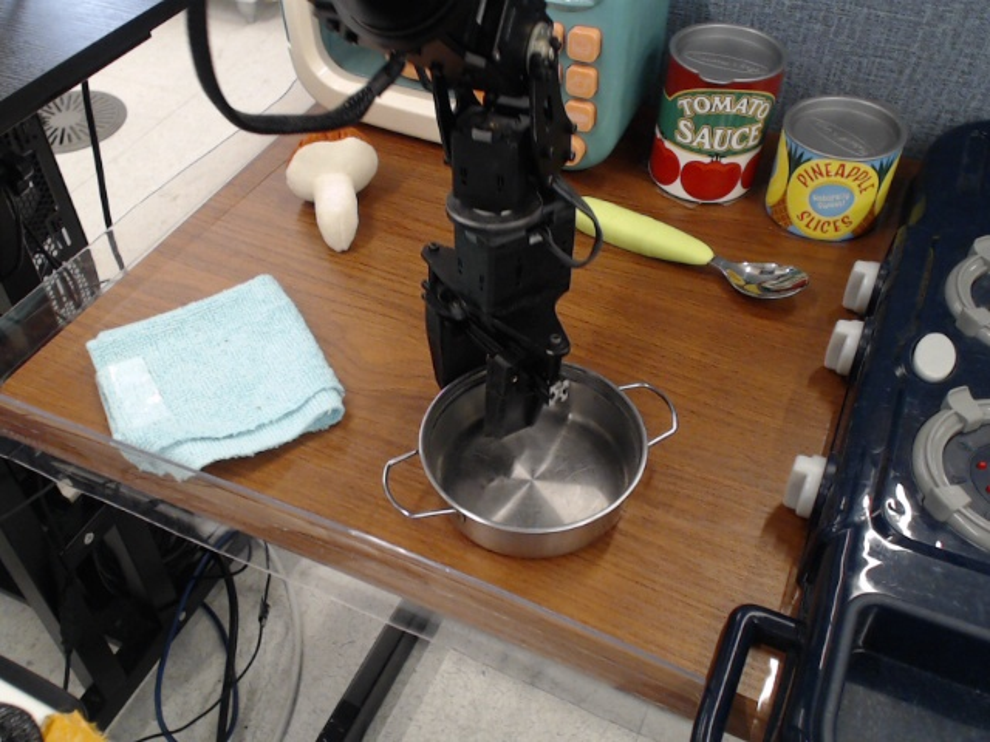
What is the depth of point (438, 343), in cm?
44.5
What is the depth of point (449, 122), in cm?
37.6
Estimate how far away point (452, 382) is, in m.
0.462
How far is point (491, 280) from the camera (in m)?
0.393
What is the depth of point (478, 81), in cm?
33.6
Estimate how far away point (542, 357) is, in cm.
40.6
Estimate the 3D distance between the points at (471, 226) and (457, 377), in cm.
10.6
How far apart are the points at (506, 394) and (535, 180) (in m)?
0.093
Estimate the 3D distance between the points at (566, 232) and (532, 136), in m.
0.058
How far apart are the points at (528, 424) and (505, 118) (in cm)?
14.3
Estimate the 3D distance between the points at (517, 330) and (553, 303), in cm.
2.6
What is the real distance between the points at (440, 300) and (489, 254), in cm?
5.6
